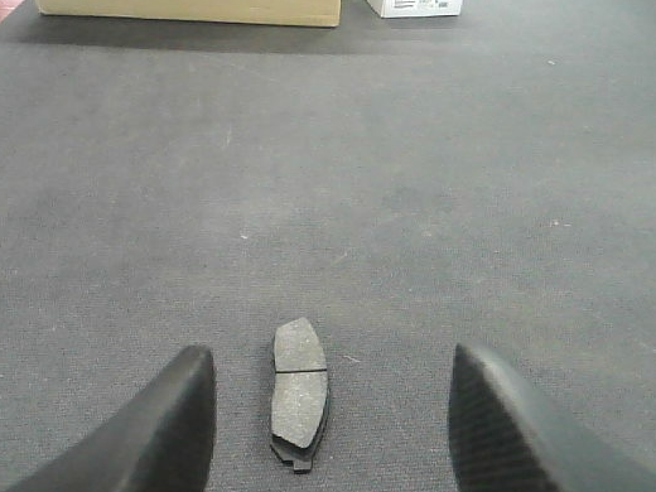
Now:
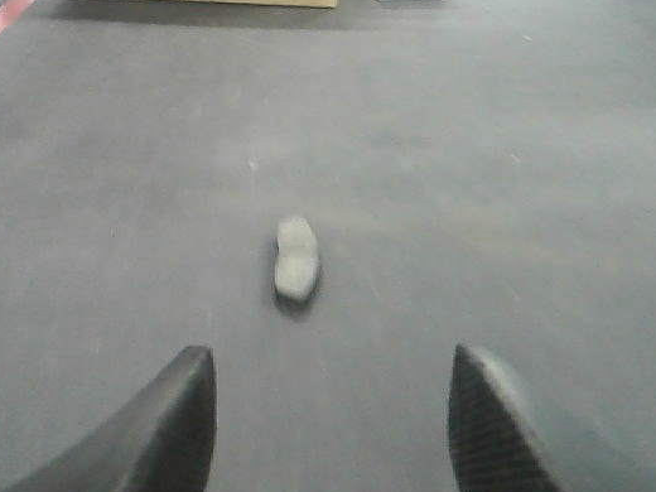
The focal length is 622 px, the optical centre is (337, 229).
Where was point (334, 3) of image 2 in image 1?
[336, 21]
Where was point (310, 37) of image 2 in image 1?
[311, 63]
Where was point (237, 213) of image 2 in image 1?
[226, 306]
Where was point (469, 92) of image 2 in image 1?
[494, 133]
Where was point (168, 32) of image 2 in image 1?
[150, 58]
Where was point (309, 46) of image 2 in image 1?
[310, 74]
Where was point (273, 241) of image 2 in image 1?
[268, 353]
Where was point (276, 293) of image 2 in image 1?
[274, 439]
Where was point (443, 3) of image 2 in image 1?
[454, 20]
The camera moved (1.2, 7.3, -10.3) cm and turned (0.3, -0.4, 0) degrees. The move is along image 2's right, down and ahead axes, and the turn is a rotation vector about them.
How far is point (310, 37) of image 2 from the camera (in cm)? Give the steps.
Same point in image 1: (311, 63)
Lens distortion: small
Corrected for the turn = (311, 63) rotated by (-0.3, 0.4, 0) degrees = (315, 67)
Parallax in y = 67 - 37 = 30 px
Pixels from centre = 67 - 229 = -162 px
Depth = (focal length × move down - pixels from centre × move ahead) / parallax = (622 × 7.3 - (-162) × (-10.3)) / 30 = (4540.6 - 1668.6) / 30 = 2872 / 30 = 95.7 cm
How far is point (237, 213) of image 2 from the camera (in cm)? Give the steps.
Same point in image 1: (226, 306)
Lens distortion: small
Corrected for the turn = (226, 306) rotated by (-0.3, 0.4, 0) degrees = (230, 309)
Parallax in y = 309 - 213 = 96 px
Pixels from centre = 309 - 229 = 80 px
Depth = (focal length × move down - pixels from centre × move ahead) / parallax = (622 × 7.3 - 80 × (-10.3)) / 96 = (4540.6 - (-824)) / 96 = 5364.6 / 96 = 55.9 cm
